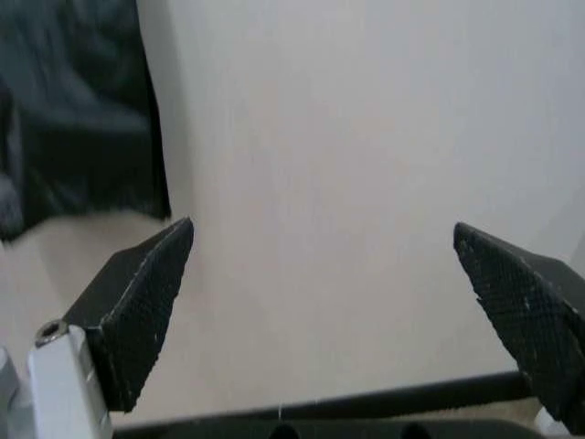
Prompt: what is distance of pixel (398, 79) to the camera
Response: About 45.4cm

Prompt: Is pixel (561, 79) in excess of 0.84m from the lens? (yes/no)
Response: No

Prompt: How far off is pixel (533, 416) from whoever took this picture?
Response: About 58.5cm

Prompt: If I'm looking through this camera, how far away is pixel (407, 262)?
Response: About 53.2cm

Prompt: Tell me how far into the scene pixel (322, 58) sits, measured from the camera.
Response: About 44.5cm

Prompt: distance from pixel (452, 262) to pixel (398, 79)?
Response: About 26.8cm

